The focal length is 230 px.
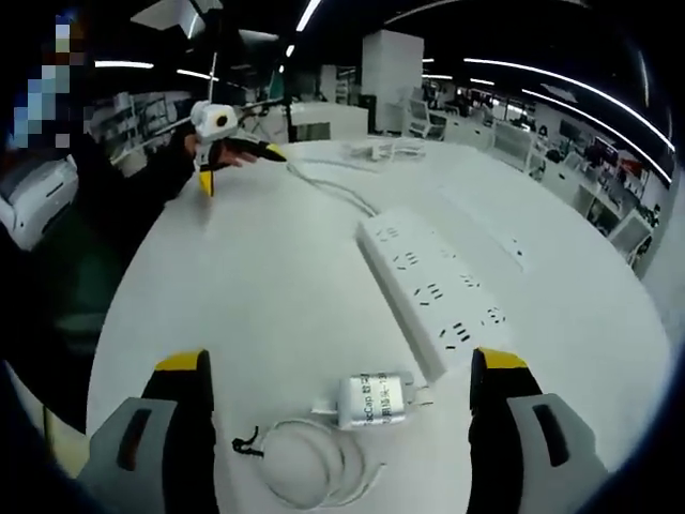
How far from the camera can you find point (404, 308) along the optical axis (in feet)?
0.64

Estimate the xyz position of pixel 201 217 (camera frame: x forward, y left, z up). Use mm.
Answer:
(345, 248, 68)

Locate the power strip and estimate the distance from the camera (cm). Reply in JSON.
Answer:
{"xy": [434, 284], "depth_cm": 19.1}

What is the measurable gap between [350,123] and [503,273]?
2189mm

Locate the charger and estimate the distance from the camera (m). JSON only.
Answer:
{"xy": [370, 399], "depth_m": 0.113}

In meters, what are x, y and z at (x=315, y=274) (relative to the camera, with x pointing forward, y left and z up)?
(0.250, 0.029, -0.021)

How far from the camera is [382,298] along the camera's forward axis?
0.22 metres

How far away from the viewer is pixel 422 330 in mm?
169

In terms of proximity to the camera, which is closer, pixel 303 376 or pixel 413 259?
pixel 303 376

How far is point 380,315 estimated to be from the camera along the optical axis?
0.685ft

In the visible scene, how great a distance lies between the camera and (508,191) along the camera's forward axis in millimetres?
483

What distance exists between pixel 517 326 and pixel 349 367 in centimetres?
19.3

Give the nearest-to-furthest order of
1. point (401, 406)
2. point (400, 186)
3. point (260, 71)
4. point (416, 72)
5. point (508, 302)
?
point (401, 406) → point (508, 302) → point (400, 186) → point (260, 71) → point (416, 72)

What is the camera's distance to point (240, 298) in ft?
0.72

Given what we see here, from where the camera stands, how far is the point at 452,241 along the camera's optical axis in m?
0.30

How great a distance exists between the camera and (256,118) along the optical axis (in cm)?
177.4

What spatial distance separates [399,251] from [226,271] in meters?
0.20

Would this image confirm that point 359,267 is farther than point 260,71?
No

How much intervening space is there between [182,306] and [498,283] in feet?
1.25
